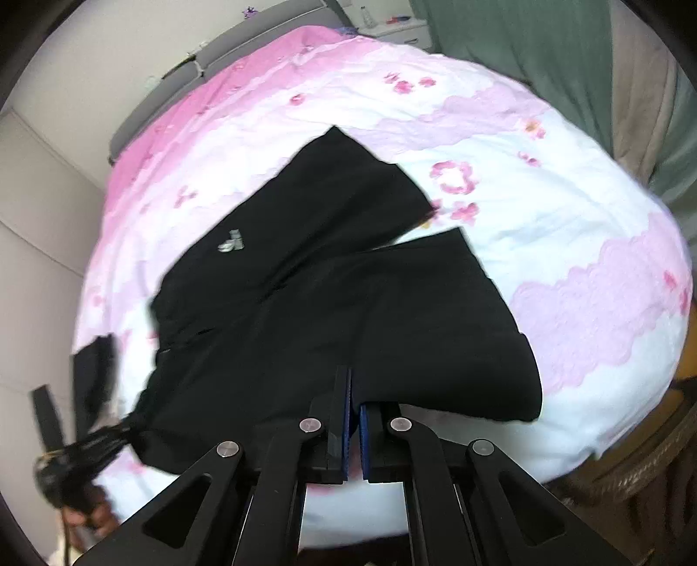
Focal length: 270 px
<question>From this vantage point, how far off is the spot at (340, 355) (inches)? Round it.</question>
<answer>11 inches</answer>
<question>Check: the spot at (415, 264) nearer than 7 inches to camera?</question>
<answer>nope</answer>
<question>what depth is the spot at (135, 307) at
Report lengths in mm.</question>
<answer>496 millimeters</answer>
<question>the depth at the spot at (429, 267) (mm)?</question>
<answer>290 millimeters</answer>
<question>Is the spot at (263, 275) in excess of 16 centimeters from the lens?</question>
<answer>yep</answer>
